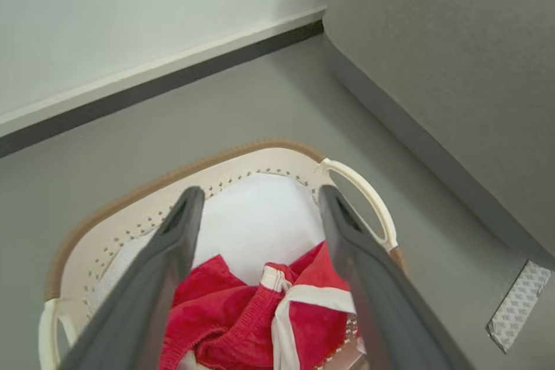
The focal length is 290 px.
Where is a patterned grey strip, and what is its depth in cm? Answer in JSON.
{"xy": [518, 306], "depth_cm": 42.6}
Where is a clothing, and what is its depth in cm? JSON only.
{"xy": [237, 317], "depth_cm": 27.1}
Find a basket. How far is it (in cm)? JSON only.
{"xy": [126, 218], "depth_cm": 28.6}
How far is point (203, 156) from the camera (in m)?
0.486
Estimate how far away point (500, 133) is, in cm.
34.1
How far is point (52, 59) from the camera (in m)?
0.375
